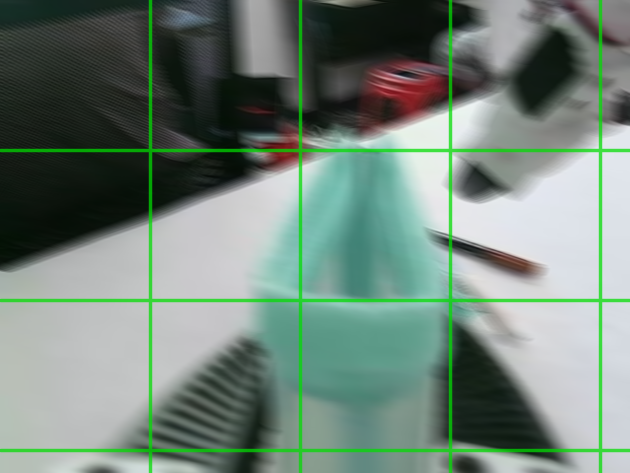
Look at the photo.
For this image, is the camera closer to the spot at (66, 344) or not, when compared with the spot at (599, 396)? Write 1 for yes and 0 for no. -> 0
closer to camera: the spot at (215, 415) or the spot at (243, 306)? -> The spot at (215, 415) is closer.
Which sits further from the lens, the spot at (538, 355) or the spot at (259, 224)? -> The more distant is the spot at (259, 224).
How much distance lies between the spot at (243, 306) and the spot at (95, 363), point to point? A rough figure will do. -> Around 116 mm.
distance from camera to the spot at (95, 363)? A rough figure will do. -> 335 mm from the camera.
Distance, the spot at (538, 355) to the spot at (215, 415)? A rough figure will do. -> approx 304 mm
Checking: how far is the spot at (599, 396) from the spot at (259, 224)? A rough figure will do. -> That's roughly 310 mm.
